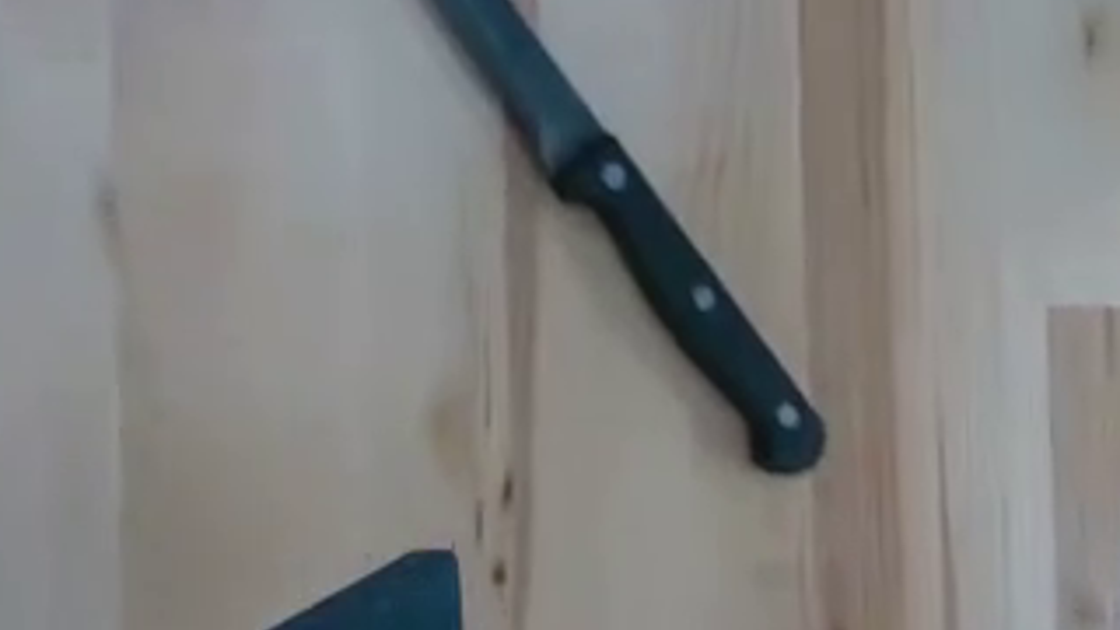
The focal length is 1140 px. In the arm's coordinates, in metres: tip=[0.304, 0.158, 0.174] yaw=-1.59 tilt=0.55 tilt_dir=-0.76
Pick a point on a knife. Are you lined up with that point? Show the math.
Knife: at (586, 166)
Spot straight below the gripper: (447, 500)
Gap right in the image: about 0.031 m
Gap up in the image: about 0.085 m
Image right, in the arm's axes = (cos(yaw), sin(yaw)) = (cos(-1.59), sin(-1.59)) = (-0.019, -1.000)
Image up, in the arm's axes = (-sin(yaw), cos(yaw)) = (1.000, -0.019)
Move = gap right * image right + gap up * image up = 0.031 * (-0.019, -1.000) + 0.085 * (1.000, -0.019) = (0.084, -0.033) m
Target = tip + move = (0.304, 0.158) + (0.084, -0.033) = (0.388, 0.125) m
Distance to move = sqrt(0.084^2 + (-0.033)^2) = 0.090 m
Lined up (within 0.02 m)? 0.090 >= 0.02, so no
